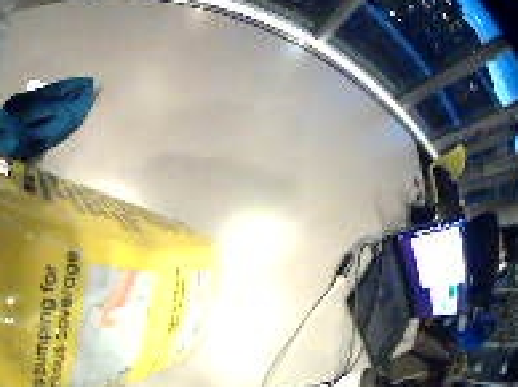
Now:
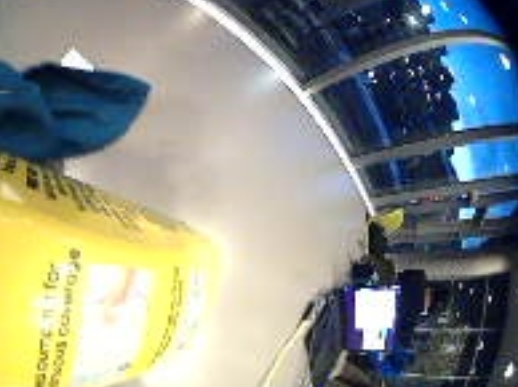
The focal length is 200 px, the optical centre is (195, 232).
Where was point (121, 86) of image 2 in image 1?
[73, 87]
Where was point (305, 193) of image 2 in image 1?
[312, 124]
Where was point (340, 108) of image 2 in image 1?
[364, 45]
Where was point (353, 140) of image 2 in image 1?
[393, 77]
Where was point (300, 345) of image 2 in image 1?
[339, 308]
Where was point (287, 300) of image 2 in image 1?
[304, 248]
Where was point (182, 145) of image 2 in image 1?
[136, 111]
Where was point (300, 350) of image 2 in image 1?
[340, 315]
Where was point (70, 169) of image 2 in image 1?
[49, 157]
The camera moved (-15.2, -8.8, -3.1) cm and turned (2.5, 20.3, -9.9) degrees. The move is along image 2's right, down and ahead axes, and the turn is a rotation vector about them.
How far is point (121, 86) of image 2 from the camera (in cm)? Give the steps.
In image 1: (73, 87)
Lens distortion: too large to triangulate
Depth by eye ~ 22.3 cm
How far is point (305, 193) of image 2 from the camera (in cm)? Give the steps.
In image 1: (312, 124)
Lens distortion: too large to triangulate
Depth by eye ~ 51.9 cm
